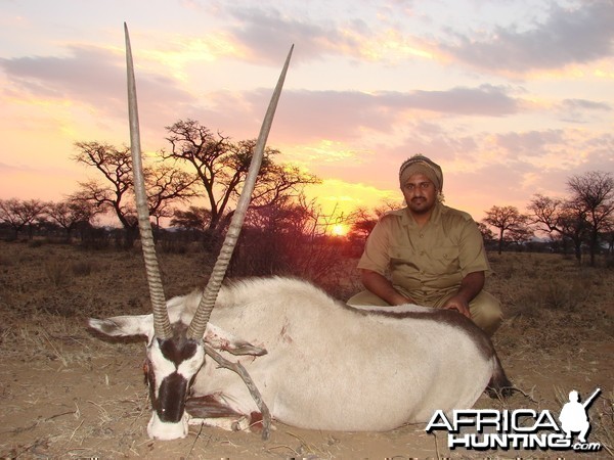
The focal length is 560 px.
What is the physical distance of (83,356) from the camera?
4.93 m

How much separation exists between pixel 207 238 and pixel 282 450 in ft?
30.5

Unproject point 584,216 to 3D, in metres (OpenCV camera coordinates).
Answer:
(16.91, -0.84, 33.94)

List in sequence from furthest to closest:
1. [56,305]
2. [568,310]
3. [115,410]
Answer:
[568,310], [56,305], [115,410]

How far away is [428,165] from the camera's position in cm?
502

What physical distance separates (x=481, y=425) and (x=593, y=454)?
2.14ft

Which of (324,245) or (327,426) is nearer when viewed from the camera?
(327,426)

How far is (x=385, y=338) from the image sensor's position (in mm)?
3428

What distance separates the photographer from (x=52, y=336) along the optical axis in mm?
5562

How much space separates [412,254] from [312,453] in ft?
7.61

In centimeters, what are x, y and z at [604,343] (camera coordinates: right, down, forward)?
(352, 135, 661)

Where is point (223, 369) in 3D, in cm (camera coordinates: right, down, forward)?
(-49, 83, 330)

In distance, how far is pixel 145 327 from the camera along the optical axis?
314cm

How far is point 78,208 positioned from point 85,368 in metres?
32.7

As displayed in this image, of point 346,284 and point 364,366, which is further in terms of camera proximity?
point 346,284

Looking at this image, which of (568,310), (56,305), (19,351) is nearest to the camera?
(19,351)

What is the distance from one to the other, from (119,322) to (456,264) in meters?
3.00

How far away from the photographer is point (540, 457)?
10.6 feet

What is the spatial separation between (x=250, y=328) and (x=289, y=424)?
63cm

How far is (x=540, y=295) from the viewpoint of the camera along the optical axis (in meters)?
10.2

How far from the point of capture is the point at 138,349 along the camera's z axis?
17.7ft

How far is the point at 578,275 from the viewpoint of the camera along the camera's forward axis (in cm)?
1894

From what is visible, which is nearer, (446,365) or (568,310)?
(446,365)
